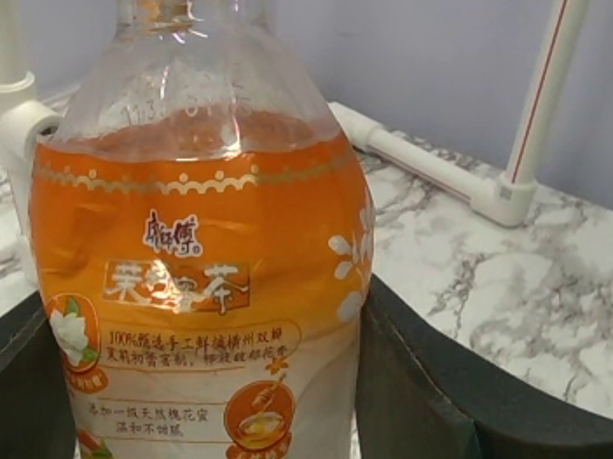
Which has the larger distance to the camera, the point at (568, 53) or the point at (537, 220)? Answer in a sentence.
Between the point at (537, 220) and the point at (568, 53), the one that lies farther from the camera is the point at (537, 220).

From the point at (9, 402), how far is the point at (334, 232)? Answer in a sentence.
Going straight from the point at (9, 402) to the point at (334, 232) covers 0.055 m.

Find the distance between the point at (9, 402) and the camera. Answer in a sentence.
Measured from the camera, the point at (9, 402) is 0.094 m away.

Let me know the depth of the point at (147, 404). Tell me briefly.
The depth at the point at (147, 404) is 0.109 m.

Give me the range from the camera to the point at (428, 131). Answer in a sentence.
In this image, the depth of the point at (428, 131) is roughly 0.822 m.

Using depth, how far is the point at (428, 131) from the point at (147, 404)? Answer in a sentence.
Taking depth into account, the point at (428, 131) and the point at (147, 404) are 0.748 m apart.

